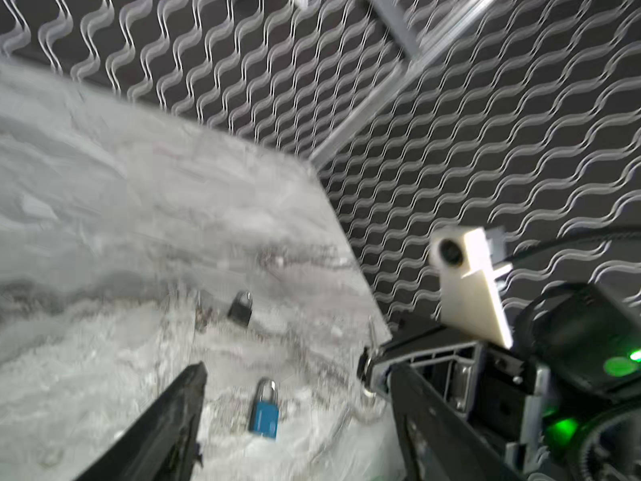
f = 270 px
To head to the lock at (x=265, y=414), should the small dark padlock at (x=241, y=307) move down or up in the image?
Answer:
down
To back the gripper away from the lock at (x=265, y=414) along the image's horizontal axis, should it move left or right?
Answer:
right
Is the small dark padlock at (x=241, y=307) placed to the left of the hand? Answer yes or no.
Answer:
Yes
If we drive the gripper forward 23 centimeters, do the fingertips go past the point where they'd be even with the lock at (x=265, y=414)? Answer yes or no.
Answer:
Yes
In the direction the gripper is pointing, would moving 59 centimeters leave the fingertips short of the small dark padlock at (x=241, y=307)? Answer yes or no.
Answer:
No
